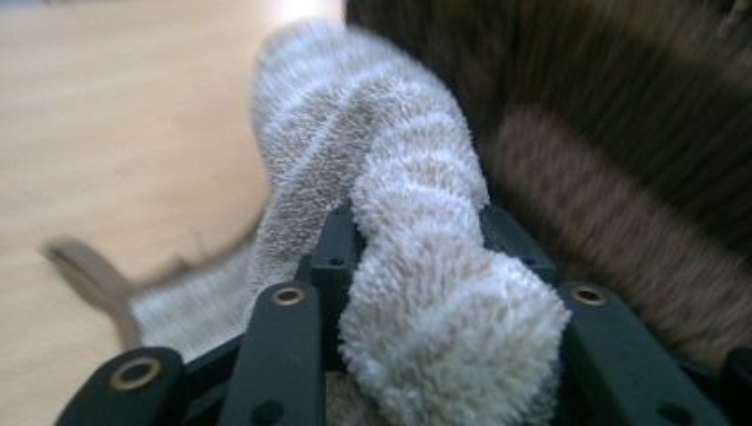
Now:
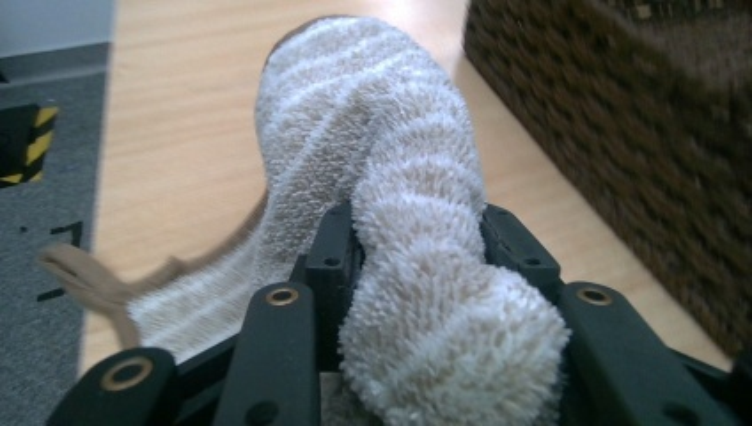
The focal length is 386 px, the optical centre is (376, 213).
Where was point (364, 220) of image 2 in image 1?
moved
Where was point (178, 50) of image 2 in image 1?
out of view
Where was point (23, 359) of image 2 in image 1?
out of view
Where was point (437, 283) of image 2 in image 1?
moved
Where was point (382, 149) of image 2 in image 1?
moved
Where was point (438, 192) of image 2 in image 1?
moved
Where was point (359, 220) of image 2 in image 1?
moved
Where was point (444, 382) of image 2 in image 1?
moved
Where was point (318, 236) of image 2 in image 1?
on the gripper
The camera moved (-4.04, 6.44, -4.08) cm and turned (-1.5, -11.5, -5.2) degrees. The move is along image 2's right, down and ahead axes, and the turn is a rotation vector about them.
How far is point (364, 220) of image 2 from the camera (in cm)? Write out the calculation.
In image 1: it moved, so can't triangulate
Depth ≈ 8.8 cm
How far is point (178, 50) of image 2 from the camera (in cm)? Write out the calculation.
In image 1: out of view, so can't triangulate
Depth ≈ 27.2 cm
